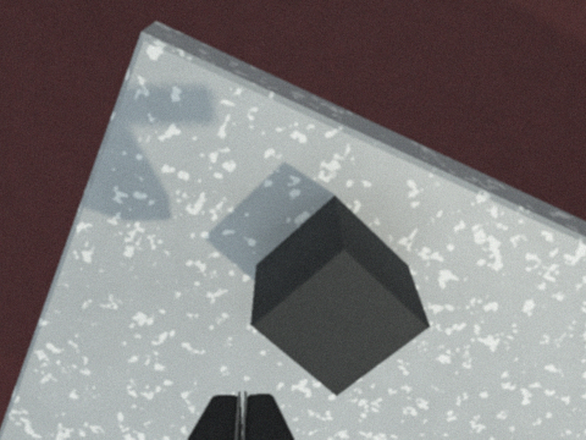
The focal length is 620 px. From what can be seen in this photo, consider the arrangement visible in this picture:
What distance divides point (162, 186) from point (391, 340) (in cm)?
9.7

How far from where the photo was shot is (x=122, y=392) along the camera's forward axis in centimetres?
26.5

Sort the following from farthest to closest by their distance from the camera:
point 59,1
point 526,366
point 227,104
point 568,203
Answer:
1. point 568,203
2. point 59,1
3. point 526,366
4. point 227,104

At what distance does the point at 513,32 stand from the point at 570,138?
0.23 meters

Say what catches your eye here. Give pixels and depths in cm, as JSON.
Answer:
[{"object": "cube", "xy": [336, 298], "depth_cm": 19.7}]

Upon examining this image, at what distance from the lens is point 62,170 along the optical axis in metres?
1.17

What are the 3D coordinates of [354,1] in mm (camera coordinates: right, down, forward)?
(104, -368, 1048)

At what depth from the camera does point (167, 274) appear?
0.24 m

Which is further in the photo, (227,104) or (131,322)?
(131,322)

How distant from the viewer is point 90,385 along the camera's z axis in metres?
0.26

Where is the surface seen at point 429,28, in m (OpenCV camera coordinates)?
(0.233, -0.327, 1.068)

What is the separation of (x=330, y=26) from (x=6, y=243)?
2.525ft

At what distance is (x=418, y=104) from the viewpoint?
112.4 centimetres

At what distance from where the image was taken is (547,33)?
1074mm

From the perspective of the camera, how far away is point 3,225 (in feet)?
4.00

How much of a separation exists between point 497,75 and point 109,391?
1.00 meters

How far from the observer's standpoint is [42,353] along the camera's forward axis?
0.841 ft

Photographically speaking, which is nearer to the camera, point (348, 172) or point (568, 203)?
point (348, 172)
